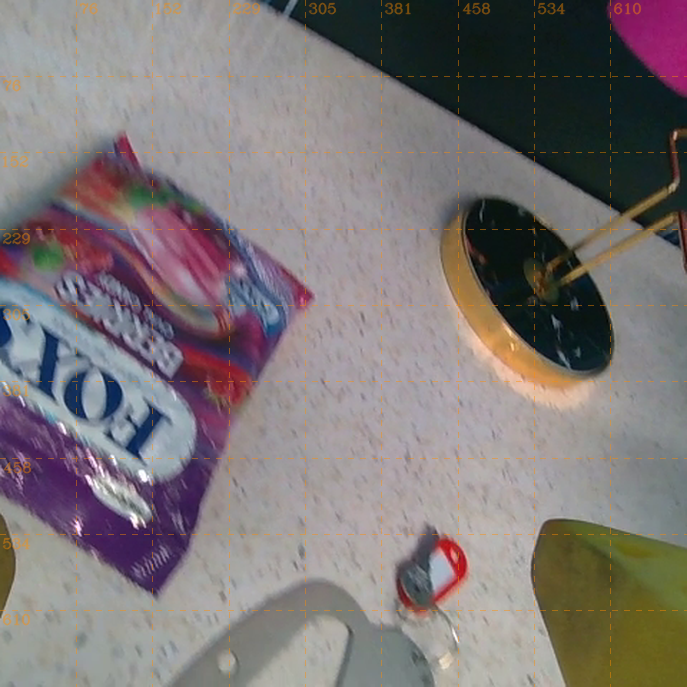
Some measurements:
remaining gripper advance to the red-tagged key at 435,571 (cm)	12
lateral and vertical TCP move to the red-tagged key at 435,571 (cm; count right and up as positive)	(8, -15)
